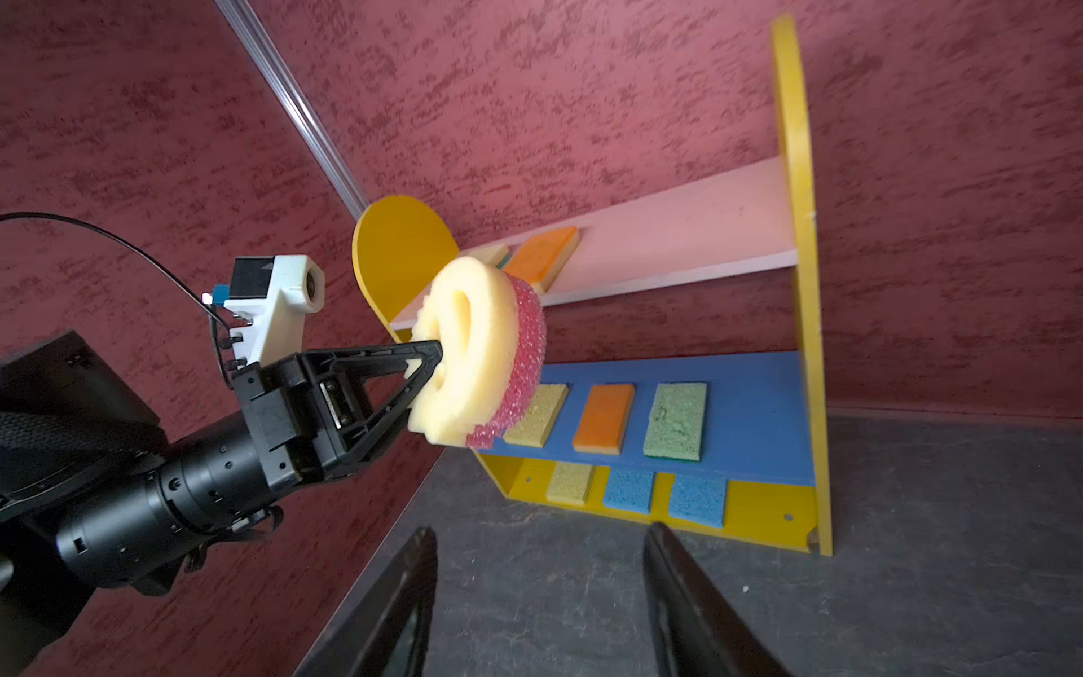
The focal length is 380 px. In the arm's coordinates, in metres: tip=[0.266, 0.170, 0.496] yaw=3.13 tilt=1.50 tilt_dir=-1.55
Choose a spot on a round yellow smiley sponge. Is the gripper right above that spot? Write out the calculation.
Round yellow smiley sponge: pixel (469, 356)
Where the gripper would land: below the image
Offset right in the image ~ -0.041 m
Offset up in the image ~ 0.111 m
Image right, in the arm's axes = (cos(yaw), sin(yaw)) = (cos(3.13), sin(3.13)) = (-1.000, 0.012)
Image up, in the arm's axes = (-sin(yaw), cos(yaw)) = (-0.012, -1.000)
Move = offset right * image right + offset up * image up = -0.041 * (-1.000, 0.012) + 0.111 * (-0.012, -1.000) = (0.040, -0.111) m
Goal = tip + move = (0.266, 0.170) + (0.040, -0.111) = (0.306, 0.059) m
Distance to move = sqrt(0.040**2 + (-0.111)**2) = 0.118 m
Lined up (within 0.02 m)? 0.118 >= 0.02, so no
